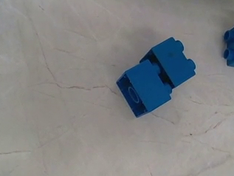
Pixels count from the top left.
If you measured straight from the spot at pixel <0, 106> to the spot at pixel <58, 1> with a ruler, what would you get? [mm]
89 mm
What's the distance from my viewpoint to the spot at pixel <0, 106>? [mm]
200 mm
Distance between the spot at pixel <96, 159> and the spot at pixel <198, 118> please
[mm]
88 mm
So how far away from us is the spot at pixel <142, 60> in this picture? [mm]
221 mm
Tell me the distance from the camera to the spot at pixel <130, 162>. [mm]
210 mm
